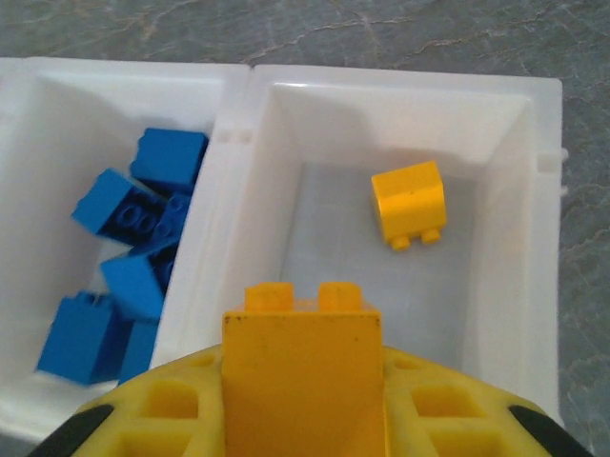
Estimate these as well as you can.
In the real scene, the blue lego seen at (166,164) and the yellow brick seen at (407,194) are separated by 5 in, point to point.
